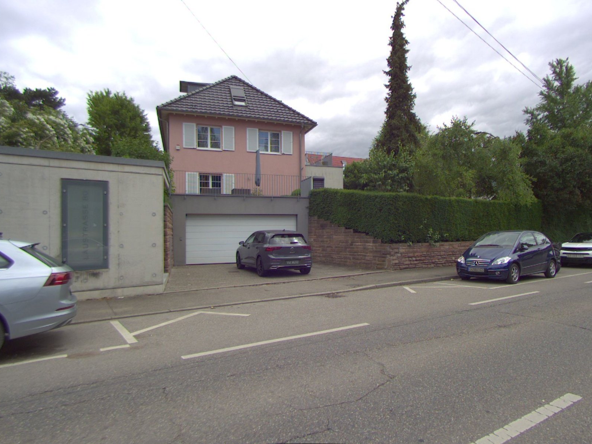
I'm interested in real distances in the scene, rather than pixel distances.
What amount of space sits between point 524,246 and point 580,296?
11.4 ft

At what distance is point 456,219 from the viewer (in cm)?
1540

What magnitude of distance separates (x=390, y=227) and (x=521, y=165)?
11.9m

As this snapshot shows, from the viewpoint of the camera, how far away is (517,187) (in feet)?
56.5

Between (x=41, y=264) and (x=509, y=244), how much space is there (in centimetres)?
1160

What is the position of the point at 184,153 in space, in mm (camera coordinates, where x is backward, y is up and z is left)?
(-21769, 3878, 6573)

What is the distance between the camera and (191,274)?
11.6 metres

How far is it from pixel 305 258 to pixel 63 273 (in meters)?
7.66

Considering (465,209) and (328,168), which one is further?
(328,168)

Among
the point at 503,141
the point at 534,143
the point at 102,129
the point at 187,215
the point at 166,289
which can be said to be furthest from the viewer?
the point at 102,129

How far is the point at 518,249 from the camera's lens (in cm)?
1099

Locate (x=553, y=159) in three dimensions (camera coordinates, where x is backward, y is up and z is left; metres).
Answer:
(-18.31, 3.10, -13.31)

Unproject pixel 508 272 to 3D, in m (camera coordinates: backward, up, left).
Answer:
(-10.50, -1.42, -6.28)

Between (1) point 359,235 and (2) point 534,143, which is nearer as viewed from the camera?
(1) point 359,235

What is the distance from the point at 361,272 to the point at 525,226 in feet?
39.7

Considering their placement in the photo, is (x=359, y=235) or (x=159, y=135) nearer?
(x=359, y=235)

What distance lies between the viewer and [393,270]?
12.4m

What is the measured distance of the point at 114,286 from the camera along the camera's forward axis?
825 cm

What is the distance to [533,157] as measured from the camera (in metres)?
19.3

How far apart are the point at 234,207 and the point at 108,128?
26.0m

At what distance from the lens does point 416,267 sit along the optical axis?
13.2 meters

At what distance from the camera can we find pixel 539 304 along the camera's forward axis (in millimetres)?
7066

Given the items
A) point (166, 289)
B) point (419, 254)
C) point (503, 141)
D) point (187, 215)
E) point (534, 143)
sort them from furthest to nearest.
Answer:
point (534, 143), point (503, 141), point (187, 215), point (419, 254), point (166, 289)
